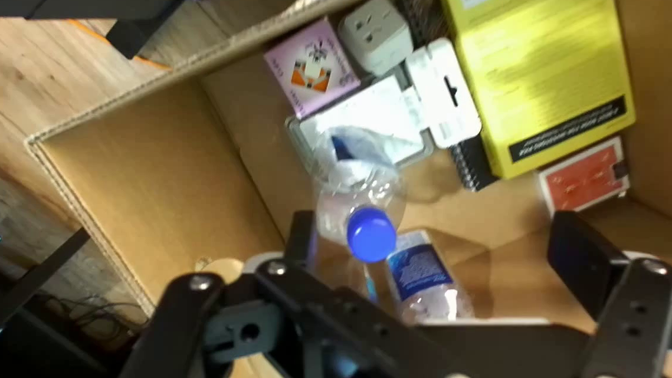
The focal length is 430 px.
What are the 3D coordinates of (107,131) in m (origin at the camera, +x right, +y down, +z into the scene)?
(-0.121, -0.030, 0.234)

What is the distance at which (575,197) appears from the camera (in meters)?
0.472

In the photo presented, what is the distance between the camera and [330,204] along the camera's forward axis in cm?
30.0

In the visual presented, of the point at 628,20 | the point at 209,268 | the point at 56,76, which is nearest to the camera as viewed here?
the point at 209,268

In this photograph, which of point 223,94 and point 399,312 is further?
point 223,94

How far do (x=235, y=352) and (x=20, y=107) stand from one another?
57.52 inches

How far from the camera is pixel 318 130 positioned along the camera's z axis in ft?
1.380

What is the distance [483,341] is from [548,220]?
46.2 cm

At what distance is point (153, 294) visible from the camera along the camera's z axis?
0.215 m

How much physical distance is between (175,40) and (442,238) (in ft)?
3.404

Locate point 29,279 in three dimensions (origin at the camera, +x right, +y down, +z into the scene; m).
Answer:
(-0.732, 0.216, 1.072)

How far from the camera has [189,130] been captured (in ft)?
1.154

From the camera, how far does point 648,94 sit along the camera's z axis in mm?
384

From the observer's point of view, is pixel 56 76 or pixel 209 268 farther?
pixel 56 76

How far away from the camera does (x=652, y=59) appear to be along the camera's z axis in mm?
361

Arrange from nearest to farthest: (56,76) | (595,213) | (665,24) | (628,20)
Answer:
(665,24) → (628,20) → (595,213) → (56,76)

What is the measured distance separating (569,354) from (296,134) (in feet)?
1.175

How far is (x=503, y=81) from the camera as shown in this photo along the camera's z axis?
15.74 inches

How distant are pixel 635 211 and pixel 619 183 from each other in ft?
0.113

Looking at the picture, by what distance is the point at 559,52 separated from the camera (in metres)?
0.390

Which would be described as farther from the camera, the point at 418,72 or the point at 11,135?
the point at 11,135

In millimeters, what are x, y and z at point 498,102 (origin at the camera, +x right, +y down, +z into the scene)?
(156, -83, 407)

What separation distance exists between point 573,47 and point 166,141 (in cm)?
36.0
